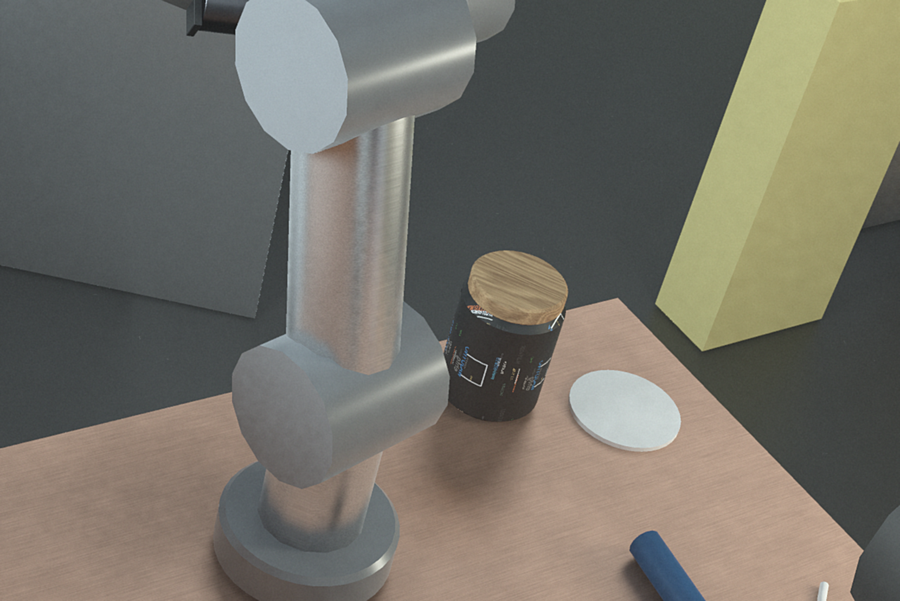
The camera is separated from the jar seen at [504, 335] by 1.33 metres.
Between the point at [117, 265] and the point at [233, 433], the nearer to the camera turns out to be the point at [233, 433].
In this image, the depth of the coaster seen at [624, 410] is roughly 1.43 metres.
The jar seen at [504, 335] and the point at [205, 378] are 1.06 metres apart.
